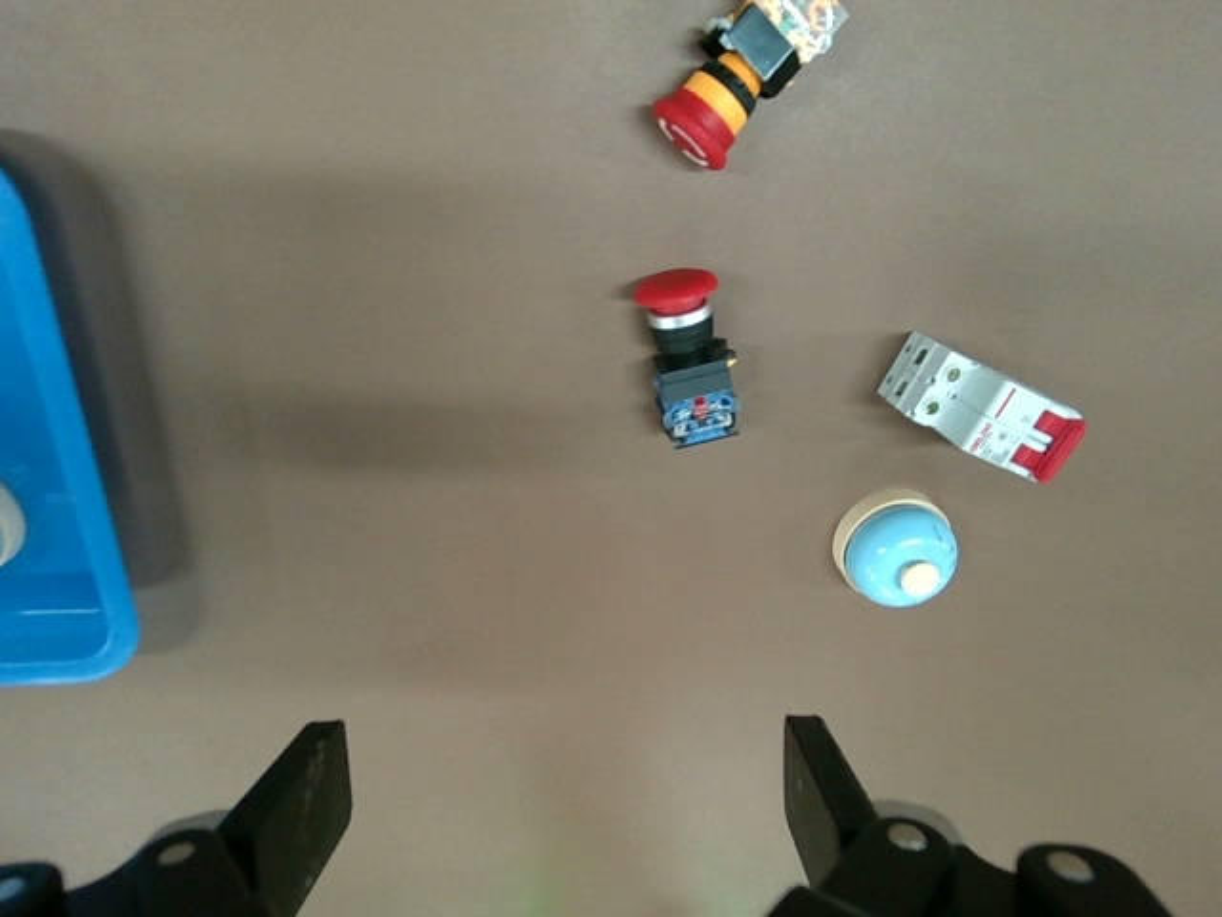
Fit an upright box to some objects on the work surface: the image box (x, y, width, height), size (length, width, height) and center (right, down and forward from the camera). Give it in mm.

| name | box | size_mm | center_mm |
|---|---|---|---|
| white circuit breaker | [878, 332, 208, 151] | [64, 36, 69] | [170, -27, 349] |
| blue round button | [844, 504, 115, 104] | [54, 47, 41] | [153, 48, 396] |

